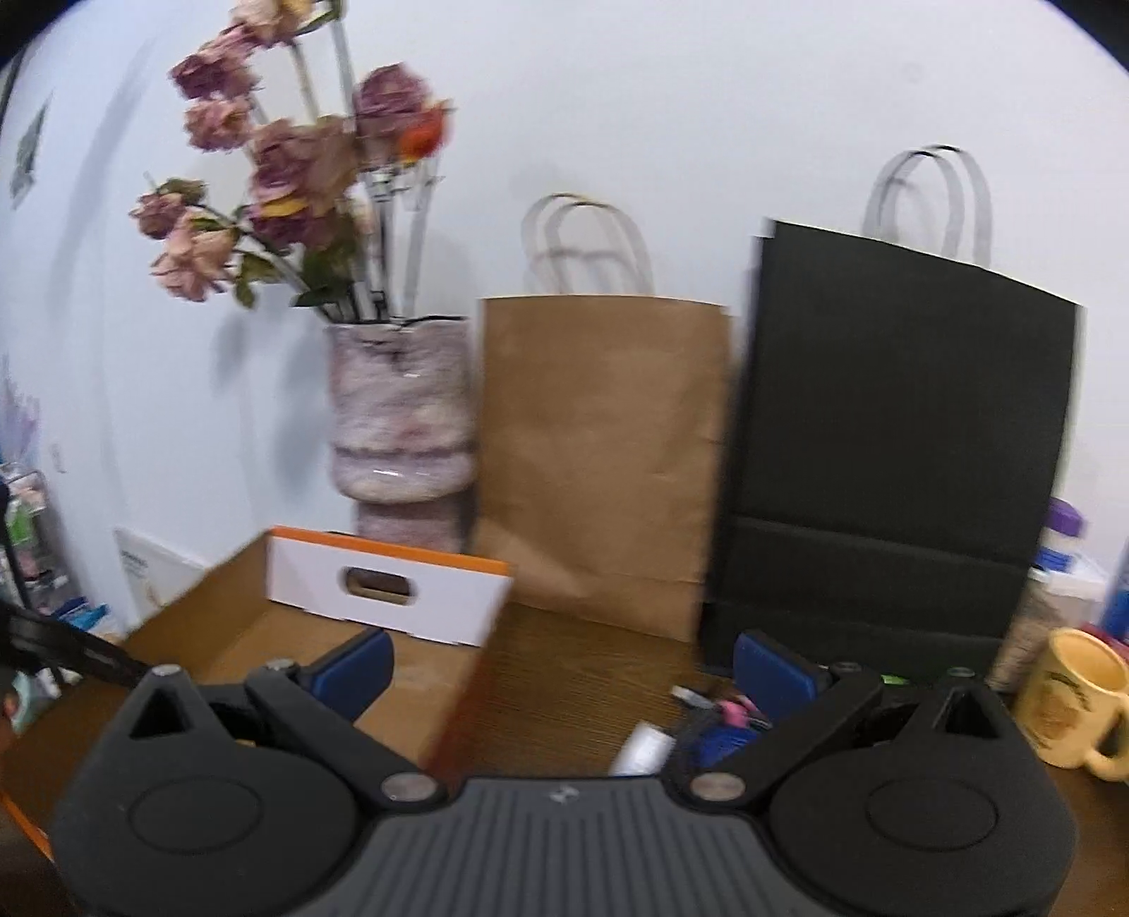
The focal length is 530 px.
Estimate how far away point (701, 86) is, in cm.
33.6
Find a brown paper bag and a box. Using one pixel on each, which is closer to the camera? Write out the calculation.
Brown paper bag: at (601, 393), depth ≈ 40.1 cm
Box: at (225, 625), depth ≈ 35.5 cm
Compare the depths: 35.5 < 40.1
Closer to the camera: box
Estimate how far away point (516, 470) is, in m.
0.448
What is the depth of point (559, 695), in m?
0.357
